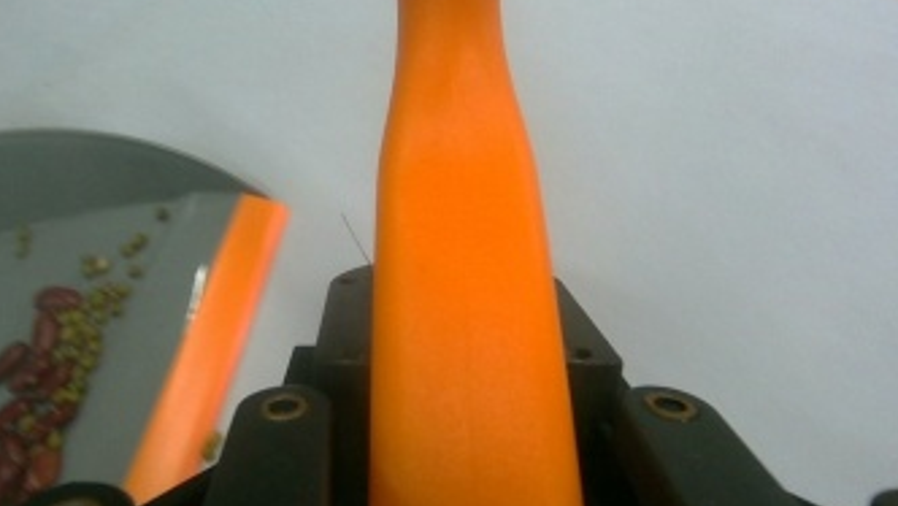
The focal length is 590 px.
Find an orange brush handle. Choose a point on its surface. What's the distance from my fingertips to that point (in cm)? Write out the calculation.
Where the fingertips would meet: at (434, 315), depth: about 11.2 cm
Orange brush handle: at (474, 474), depth: about 6.6 cm
Ahead = object depth - fingertip depth = 6.6 - 11.2 = -4.6 cm
Right of the fingertips: about 0.1 cm
Down from the fingertips: about 1.5 cm
Distance = sqrt(ahead^2 + right^2 + down^2) = sqrt((-4.6)^2 + 0.1^2 + 1.5^2) = 4.8 cm
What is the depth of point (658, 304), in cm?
17.5
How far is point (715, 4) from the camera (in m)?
0.24
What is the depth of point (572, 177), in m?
0.20
